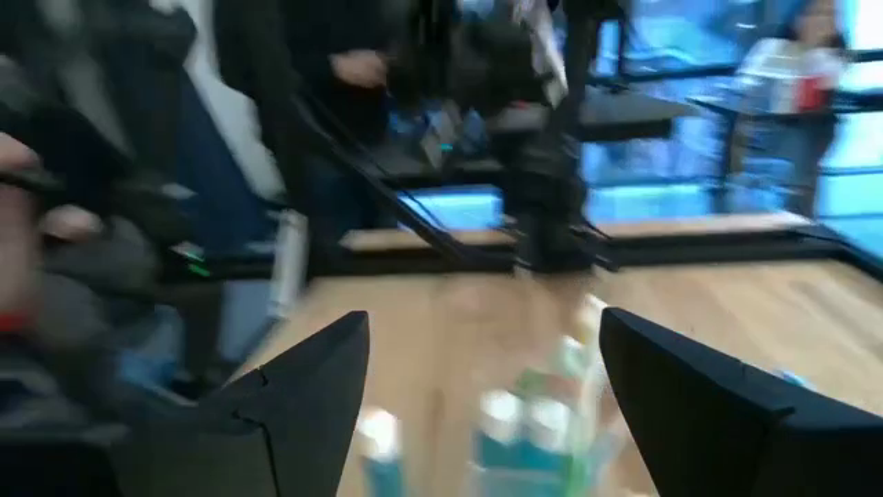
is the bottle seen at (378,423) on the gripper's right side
No.
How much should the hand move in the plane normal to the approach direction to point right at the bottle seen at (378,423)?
Left: 5.5 centimetres, down: 14.0 centimetres.
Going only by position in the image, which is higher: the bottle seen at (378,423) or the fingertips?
The fingertips.
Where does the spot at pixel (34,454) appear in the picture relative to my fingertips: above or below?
Below.
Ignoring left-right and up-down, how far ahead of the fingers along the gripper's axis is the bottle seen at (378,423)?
12.2 centimetres.
